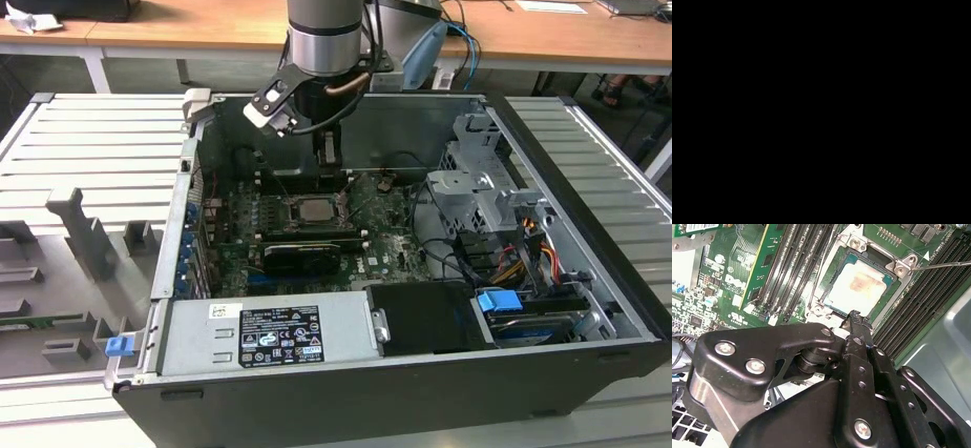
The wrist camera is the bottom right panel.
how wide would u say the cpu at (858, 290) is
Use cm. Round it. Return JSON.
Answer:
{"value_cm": 4}
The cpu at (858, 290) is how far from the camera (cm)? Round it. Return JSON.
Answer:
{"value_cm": 19}
